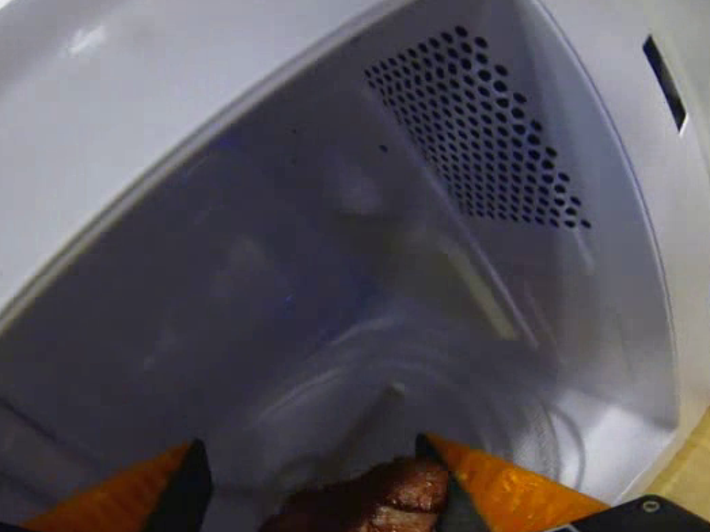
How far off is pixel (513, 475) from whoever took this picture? 11 centimeters
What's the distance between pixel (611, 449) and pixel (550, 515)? 9 centimeters
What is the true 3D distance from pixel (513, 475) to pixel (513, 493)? 1 centimeter
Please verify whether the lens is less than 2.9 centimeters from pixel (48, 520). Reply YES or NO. NO
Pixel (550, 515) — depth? 8 centimeters
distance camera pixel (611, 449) 14 centimeters
